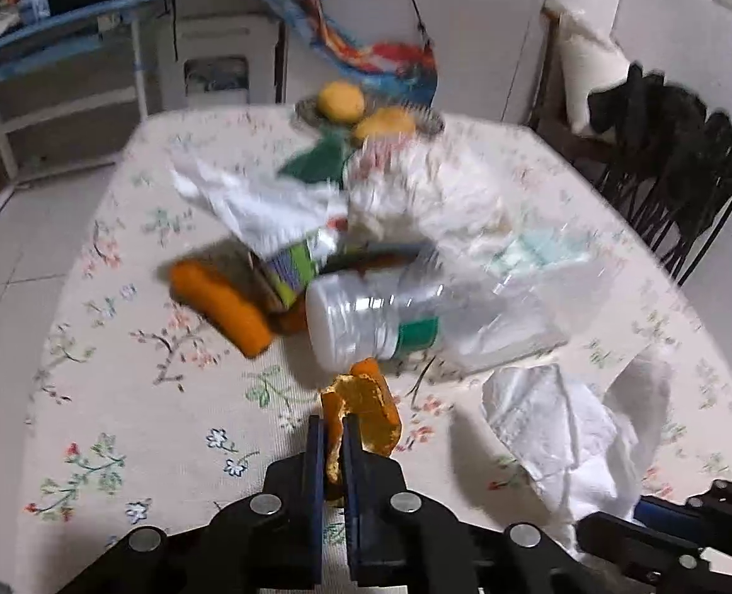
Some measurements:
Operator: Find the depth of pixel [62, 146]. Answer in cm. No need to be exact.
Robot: About 108 centimeters from the camera.
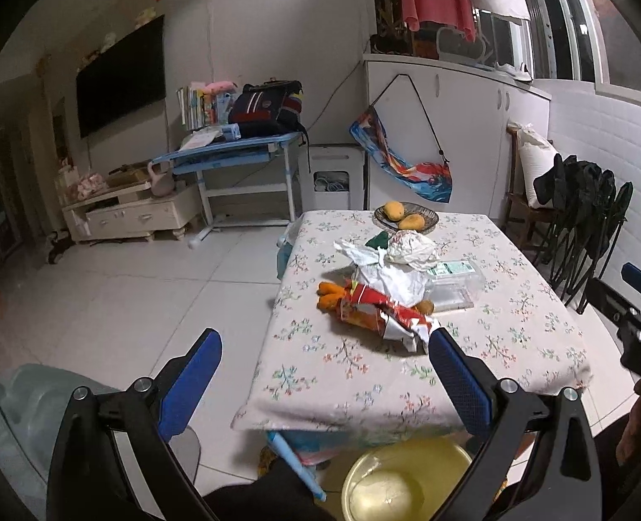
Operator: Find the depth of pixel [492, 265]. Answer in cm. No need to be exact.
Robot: About 42 centimeters from the camera.
